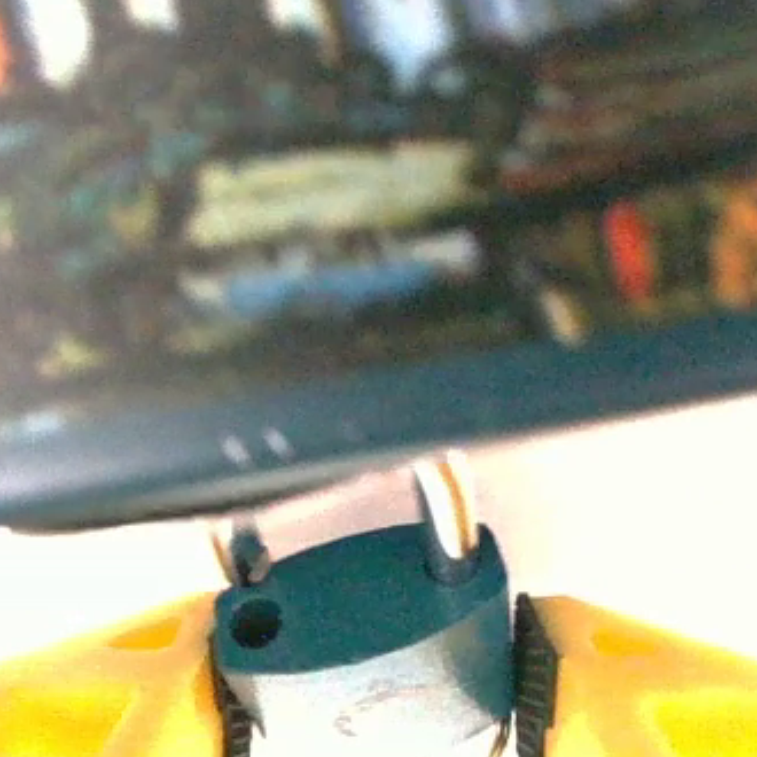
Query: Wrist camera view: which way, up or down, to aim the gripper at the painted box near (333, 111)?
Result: Up
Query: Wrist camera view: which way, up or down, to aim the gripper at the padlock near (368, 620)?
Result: Up
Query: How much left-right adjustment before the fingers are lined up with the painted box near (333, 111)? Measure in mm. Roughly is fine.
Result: Left: 2 millimetres
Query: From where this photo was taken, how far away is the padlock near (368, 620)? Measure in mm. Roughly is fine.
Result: 74 millimetres
